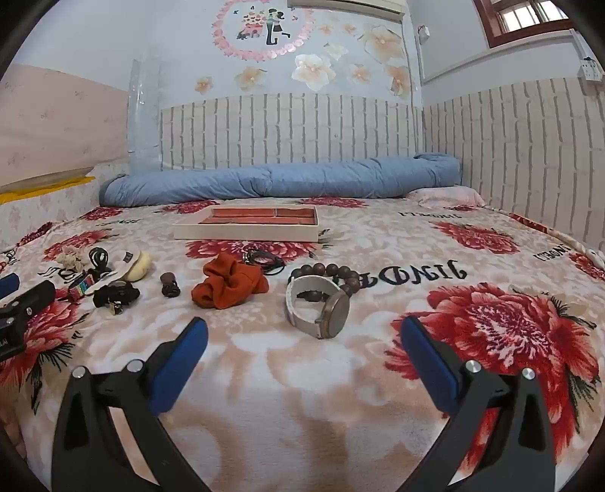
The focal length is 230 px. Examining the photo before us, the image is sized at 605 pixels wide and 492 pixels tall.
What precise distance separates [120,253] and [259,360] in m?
0.419

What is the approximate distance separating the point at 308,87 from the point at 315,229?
49.35 inches

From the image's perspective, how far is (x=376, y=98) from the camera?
50.33 inches

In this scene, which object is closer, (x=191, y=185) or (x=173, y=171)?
(x=191, y=185)

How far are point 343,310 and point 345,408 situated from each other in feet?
0.326

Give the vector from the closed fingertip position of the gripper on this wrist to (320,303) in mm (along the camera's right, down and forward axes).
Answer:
(18, 26, 127)

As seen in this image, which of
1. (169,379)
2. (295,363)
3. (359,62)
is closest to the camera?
(169,379)

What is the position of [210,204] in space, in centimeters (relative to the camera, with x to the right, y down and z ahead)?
(-39.7, -18.7, 92.4)

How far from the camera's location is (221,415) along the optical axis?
112 mm

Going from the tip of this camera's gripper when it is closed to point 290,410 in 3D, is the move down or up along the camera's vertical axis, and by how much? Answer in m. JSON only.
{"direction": "down", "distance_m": 0.067}

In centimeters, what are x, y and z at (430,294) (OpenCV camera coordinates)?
(16.3, 5.9, 26.2)

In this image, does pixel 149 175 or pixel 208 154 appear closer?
pixel 149 175

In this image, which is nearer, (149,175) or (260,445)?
(260,445)

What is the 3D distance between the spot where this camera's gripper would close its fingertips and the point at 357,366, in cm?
7.6

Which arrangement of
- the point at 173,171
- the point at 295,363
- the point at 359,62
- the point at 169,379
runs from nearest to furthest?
the point at 169,379, the point at 295,363, the point at 173,171, the point at 359,62

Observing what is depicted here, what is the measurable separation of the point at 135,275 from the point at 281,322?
24.4 cm

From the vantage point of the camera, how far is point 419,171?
98.7 cm

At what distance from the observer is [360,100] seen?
1.284 metres

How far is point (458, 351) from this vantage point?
152 millimetres

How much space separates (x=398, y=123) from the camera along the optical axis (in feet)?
4.414

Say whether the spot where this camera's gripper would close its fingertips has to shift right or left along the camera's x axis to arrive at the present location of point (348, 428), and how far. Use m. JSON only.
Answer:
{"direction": "right", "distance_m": 0.026}

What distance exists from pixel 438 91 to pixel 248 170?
1316mm

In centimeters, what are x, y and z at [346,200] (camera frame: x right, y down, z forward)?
(18.4, -20.4, 97.0)

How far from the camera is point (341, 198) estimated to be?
102.3 cm

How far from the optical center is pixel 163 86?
1.111 metres

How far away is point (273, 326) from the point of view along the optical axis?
0.698ft

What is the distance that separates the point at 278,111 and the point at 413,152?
3.188 feet
